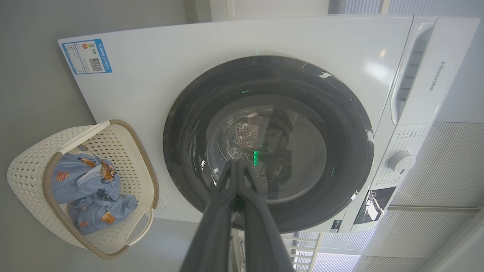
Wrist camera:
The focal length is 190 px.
What distance separates the door at x=188, y=150 from the camera? A rough figure will do.
Answer:
around 0.42 meters
Find the true width of the knob at x=401, y=161. A rough figure will do.
Answer:
around 0.05 meters
